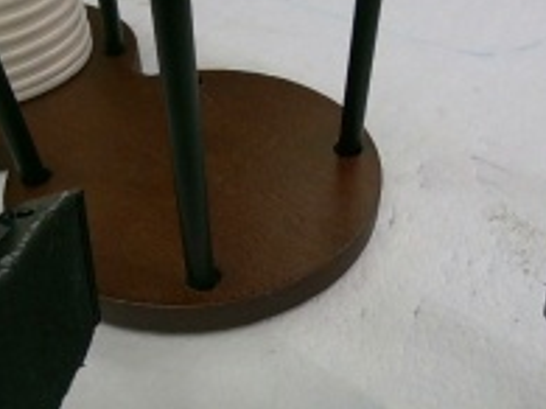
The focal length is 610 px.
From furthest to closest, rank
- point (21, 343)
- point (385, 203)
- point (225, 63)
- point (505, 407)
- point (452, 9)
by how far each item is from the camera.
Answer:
1. point (452, 9)
2. point (225, 63)
3. point (385, 203)
4. point (505, 407)
5. point (21, 343)

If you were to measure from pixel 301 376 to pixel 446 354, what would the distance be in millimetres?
35

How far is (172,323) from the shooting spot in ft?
0.47

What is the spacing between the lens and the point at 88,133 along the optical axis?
0.626ft

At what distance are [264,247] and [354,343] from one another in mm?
32

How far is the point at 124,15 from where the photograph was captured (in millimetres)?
278

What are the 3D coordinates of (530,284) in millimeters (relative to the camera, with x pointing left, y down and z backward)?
(-68, 21, -158)

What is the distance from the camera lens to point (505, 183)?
0.621 feet

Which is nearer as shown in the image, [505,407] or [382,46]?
[505,407]

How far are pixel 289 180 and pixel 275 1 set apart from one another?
0.14 m

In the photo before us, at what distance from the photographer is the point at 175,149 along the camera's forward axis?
118 mm

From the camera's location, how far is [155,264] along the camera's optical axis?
0.485 feet

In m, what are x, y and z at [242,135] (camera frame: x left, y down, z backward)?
(0.009, -0.021, -0.188)

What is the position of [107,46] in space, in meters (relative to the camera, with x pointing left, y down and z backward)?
(0.061, -0.058, -0.229)

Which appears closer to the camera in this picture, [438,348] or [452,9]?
[438,348]

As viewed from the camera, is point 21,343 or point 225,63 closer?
point 21,343

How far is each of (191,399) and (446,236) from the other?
0.09 m

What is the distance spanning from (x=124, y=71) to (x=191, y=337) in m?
0.11

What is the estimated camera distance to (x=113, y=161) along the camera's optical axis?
0.18m

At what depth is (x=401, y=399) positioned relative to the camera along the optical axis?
0.13 metres

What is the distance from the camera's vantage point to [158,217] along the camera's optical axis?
0.16 meters

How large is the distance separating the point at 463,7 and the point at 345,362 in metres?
0.20

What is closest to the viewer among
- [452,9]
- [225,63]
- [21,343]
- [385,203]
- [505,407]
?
[21,343]
